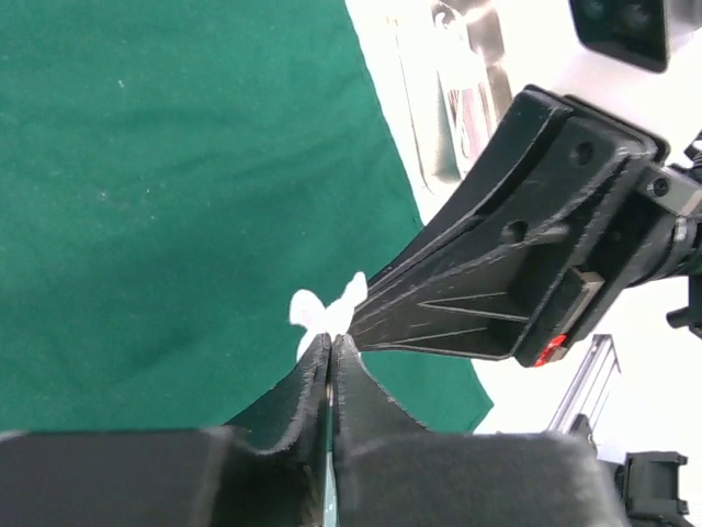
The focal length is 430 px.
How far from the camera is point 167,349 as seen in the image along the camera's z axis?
23.1cm

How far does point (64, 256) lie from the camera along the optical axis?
20.2cm

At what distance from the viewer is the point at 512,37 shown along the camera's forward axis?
506 millimetres

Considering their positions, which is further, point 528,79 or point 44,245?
point 528,79

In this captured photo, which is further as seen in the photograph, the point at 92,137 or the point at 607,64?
the point at 92,137

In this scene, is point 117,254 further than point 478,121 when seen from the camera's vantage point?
No

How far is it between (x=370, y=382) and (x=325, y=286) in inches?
8.56

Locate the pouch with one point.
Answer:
(319, 311)

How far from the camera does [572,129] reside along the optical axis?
14.3cm

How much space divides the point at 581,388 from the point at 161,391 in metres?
0.61

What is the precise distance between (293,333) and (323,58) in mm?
216

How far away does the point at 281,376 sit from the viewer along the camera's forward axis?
0.28m

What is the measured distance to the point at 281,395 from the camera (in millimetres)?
90

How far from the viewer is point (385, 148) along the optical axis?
0.38 m

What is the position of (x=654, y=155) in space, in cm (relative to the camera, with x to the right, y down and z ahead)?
(9.7, -3.6, 13.8)

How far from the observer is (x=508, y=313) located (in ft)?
0.58

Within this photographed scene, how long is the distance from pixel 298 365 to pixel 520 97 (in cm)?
12.9

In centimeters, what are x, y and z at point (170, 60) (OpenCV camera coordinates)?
(-11.1, -12.2, 25.0)
